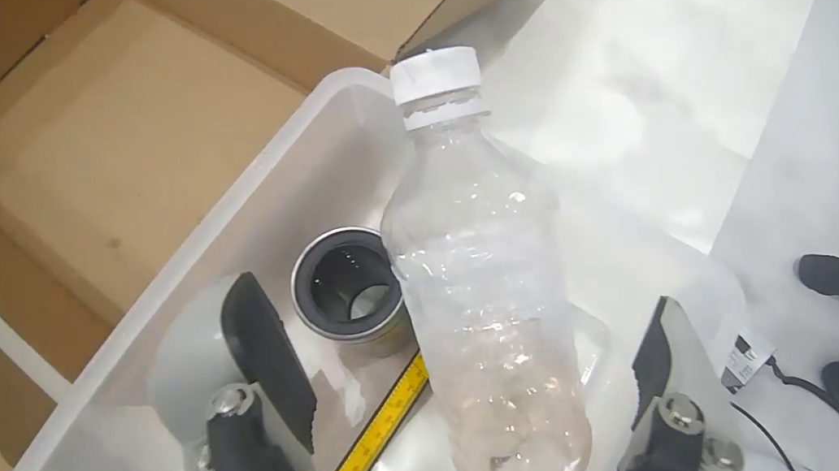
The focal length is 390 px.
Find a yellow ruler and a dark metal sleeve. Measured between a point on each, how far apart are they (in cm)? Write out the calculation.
Yellow ruler: pixel (379, 430), depth ≈ 20.4 cm
Dark metal sleeve: pixel (345, 295), depth ≈ 20.8 cm
Difference in the image plane ≈ 7.4 cm
Depth difference = 20.8 - 20.4 = 0.4 cm
Total distance = √(difference in the image plane² + depth difference²) = √(7.4² + 0.4²) = 7.4 cm
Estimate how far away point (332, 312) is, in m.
0.190
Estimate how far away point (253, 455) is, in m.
0.074
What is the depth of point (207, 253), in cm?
14.8
